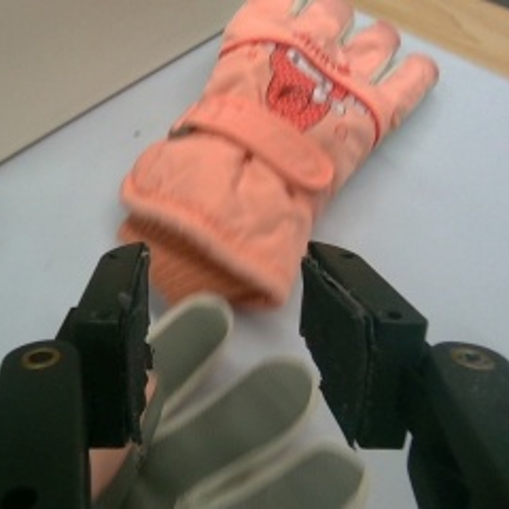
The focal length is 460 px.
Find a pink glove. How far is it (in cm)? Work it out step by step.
Location: (230, 185)
Endpoints: (196, 106), (329, 197)
Size in the image = √((329 - 196)² + (197 - 106)²) = 161 px
True size ≈ 6.9 cm
Distance = focal length · true size / size in the image = 460 · 6.9 / 161 = 19.7 cm
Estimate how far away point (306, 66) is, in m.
0.204
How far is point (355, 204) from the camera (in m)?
0.226
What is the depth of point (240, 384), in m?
0.177
